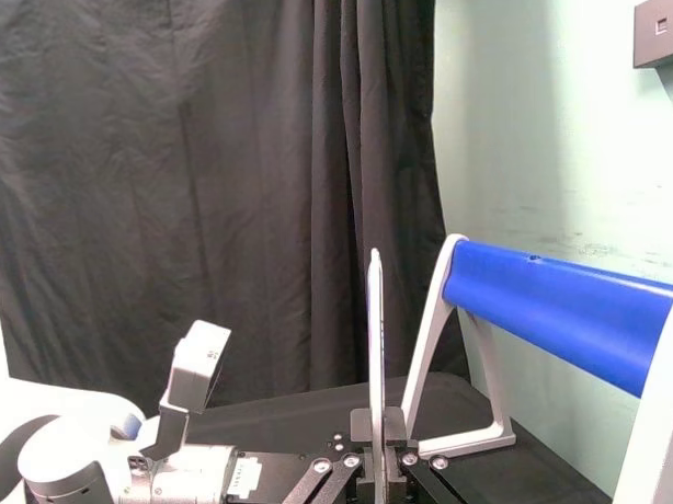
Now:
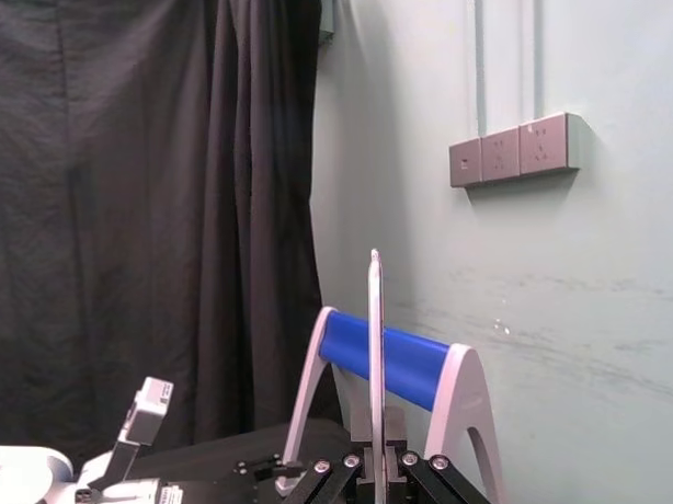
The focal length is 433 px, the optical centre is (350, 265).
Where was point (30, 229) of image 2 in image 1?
[151, 169]
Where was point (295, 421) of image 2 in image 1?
[413, 375]
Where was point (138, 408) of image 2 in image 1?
[175, 366]
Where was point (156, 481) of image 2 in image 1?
[229, 449]
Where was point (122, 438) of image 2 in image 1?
[164, 402]
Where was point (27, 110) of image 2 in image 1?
[139, 46]
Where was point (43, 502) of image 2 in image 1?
[96, 465]
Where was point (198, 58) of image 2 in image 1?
out of view
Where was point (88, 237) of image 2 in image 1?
[201, 174]
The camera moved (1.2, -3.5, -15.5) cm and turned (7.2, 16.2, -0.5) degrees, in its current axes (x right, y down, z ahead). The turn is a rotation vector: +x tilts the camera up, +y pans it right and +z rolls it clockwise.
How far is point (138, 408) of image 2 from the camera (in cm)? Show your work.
Same point in image 1: (175, 366)
Lens distortion: small
Without the rotation = (175, 366) rotated by (-7.2, -16.2, 0.5) degrees = (-5, 448)
Parallax in x = -5 - 138 = -143 px
Pixels from centre = -5 - 350 = -355 px
Depth = (focal length * move right - pixels from centre * move ahead) / parallax = (433 * 1.2 - (-355) * (-15.5)) / (-143) = (519.6 - 5502.5) / (-143) = -4982.9 / (-143) = 34.8 cm
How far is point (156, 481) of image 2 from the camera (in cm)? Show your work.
Same point in image 1: (229, 449)
Lens distortion: small
Without the rotation = (229, 449) rotated by (-7.2, -16.2, 0.5) degrees = (64, 548)
Parallax in x = 64 - 156 = -92 px
Pixels from centre = 64 - 350 = -286 px
Depth = (focal length * move right - pixels from centre * move ahead) / parallax = (433 * 1.2 - (-286) * (-15.5)) / (-92) = (519.6 - 4433) / (-92) = -3913.4 / (-92) = 42.5 cm
